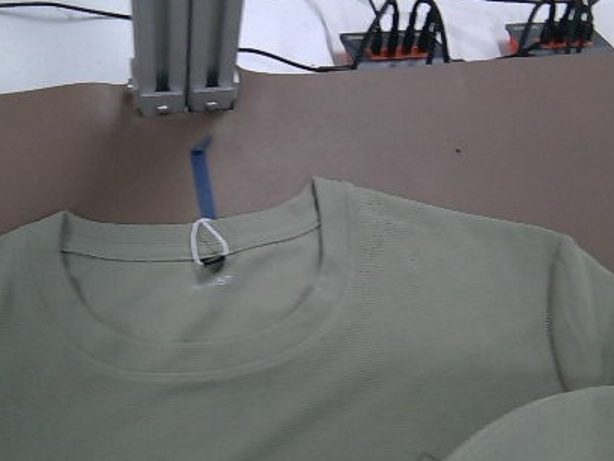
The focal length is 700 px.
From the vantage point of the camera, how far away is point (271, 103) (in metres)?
0.493

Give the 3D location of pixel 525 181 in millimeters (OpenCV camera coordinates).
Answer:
(156, -35, 501)

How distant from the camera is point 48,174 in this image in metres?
0.437

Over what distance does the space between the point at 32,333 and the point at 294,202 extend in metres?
0.179

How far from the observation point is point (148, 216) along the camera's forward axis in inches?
17.16

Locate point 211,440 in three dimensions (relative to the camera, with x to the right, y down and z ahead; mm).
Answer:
(-52, 115, 377)

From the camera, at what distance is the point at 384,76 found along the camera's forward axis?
52.3 cm

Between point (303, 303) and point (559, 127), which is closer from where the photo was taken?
point (303, 303)

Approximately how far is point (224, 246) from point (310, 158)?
3.64 inches

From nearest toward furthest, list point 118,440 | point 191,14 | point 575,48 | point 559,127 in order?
point 118,440, point 191,14, point 559,127, point 575,48

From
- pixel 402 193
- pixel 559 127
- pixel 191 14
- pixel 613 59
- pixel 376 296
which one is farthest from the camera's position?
pixel 613 59

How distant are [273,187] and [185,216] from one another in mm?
61

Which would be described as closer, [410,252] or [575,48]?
[410,252]

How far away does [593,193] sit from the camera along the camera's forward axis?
1.660 feet

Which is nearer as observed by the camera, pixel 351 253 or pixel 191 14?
pixel 191 14

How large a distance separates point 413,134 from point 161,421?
26.4 cm

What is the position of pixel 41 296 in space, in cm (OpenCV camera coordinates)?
(-15.3, 3.8, 39.9)

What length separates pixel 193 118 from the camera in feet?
1.556

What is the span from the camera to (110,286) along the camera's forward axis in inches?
16.13

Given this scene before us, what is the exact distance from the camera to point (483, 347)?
432 millimetres

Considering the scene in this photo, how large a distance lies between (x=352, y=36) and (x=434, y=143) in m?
0.203

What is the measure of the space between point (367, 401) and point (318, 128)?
7.63 inches

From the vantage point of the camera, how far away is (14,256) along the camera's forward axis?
407mm
